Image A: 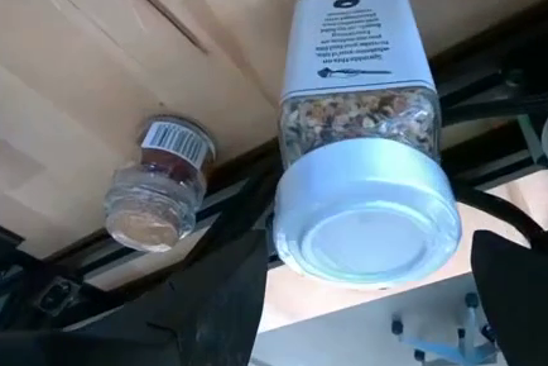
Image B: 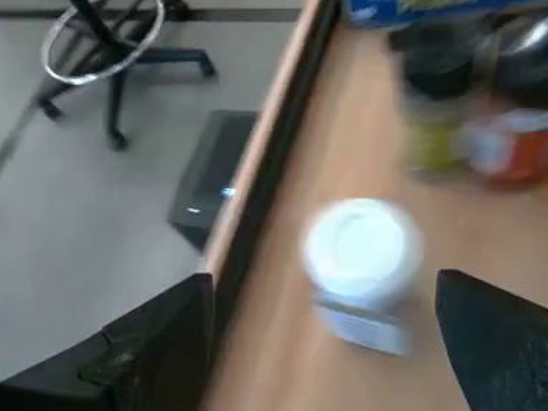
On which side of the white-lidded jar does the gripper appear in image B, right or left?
left
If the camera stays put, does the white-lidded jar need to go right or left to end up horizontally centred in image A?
left
